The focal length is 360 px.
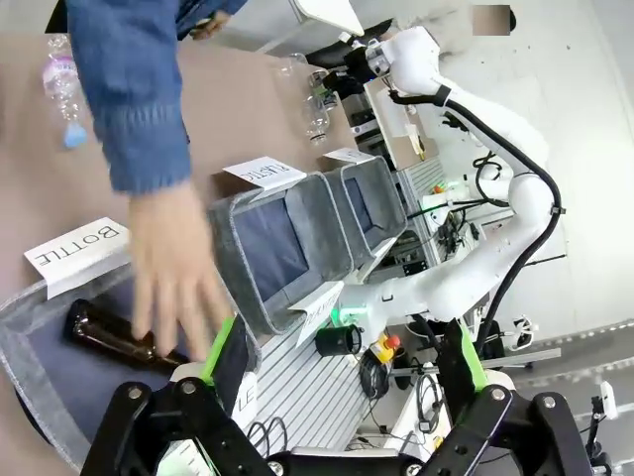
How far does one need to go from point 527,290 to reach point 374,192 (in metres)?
3.231

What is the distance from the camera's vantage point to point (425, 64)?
73.1 cm

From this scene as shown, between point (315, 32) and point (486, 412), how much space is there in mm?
3060

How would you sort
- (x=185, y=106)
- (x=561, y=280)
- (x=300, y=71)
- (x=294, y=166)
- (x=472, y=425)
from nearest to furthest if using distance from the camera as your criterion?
(x=472, y=425) → (x=185, y=106) → (x=294, y=166) → (x=300, y=71) → (x=561, y=280)

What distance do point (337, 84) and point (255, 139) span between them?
1.169ft

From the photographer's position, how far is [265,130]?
0.760m

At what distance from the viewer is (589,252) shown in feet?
9.724

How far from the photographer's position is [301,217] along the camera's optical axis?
2.493ft

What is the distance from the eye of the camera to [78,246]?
34.9cm

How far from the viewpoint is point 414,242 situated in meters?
2.069

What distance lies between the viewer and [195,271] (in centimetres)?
33.4

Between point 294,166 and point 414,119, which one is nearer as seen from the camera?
point 294,166

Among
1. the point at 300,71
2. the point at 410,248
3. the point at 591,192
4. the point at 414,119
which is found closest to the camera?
the point at 300,71

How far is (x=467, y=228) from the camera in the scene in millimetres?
2732

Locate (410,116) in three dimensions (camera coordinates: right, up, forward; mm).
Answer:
(648, 880, 2342)

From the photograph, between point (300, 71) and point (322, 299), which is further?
point (300, 71)

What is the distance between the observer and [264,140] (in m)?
0.749

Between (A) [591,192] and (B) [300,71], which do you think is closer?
(B) [300,71]

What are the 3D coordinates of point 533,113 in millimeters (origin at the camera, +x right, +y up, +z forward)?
(2054, 1231, 2837)

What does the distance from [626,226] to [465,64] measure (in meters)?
2.338

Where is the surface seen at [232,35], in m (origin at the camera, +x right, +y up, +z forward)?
(-0.553, 1.351, 2.027)

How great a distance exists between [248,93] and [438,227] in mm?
1659

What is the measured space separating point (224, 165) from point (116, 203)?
9.24 inches
